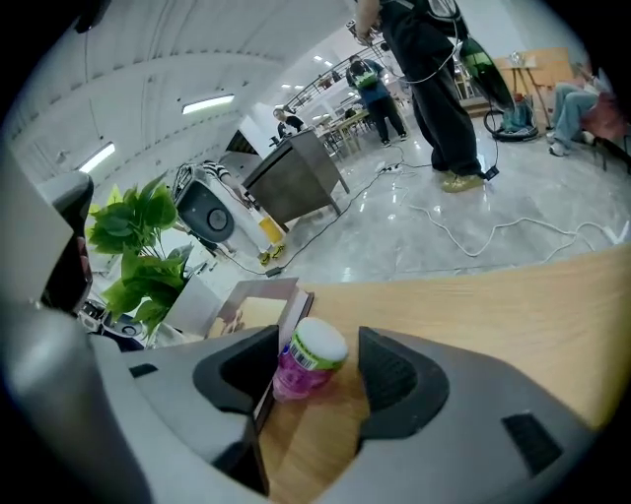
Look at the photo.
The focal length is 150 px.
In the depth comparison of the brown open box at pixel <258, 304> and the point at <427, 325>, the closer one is the point at <427, 325>.
